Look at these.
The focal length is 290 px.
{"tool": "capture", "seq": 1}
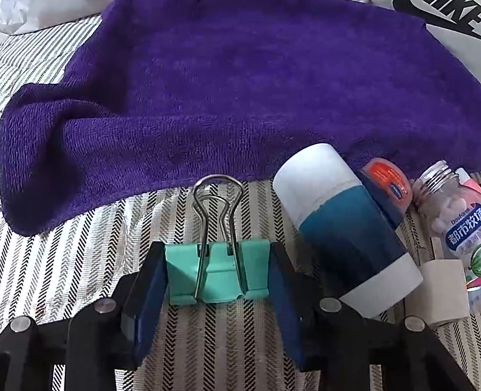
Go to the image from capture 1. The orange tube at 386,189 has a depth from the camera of 0.13 metres.
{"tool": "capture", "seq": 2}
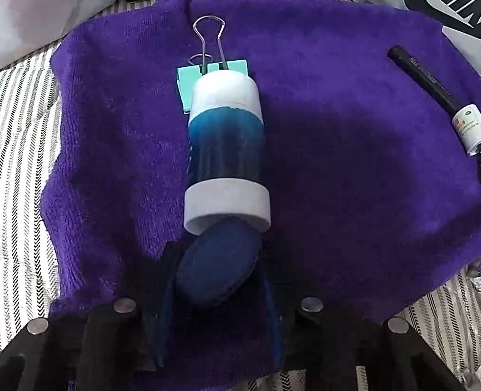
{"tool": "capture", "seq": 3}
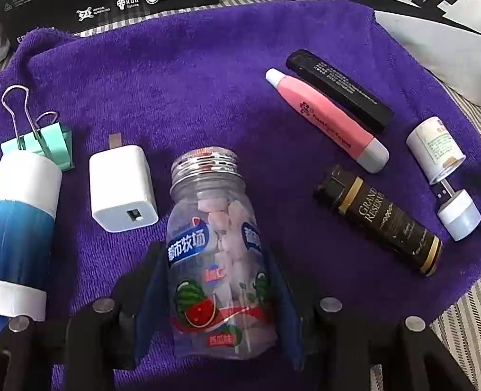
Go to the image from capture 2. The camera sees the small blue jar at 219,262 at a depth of 0.10 metres.
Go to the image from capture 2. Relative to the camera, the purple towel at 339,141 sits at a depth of 0.17 metres.
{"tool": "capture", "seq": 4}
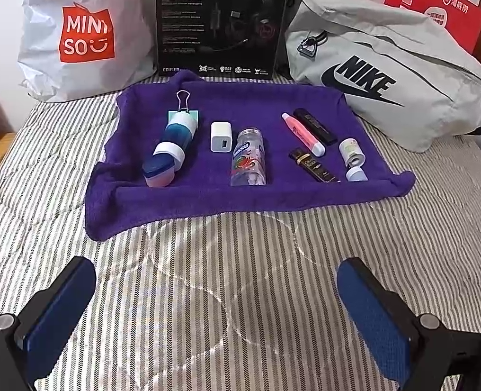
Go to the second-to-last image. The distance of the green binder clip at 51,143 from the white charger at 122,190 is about 0.06 metres.
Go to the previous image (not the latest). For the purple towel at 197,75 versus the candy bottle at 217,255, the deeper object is the purple towel.
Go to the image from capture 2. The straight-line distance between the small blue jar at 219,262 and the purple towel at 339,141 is 0.11 metres.
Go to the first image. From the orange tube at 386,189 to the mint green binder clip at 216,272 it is 0.09 metres.
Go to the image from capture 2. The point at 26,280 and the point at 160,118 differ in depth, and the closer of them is the point at 26,280.
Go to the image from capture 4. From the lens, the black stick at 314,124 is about 0.41 metres away.
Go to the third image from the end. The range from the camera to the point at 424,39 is 0.22 metres.
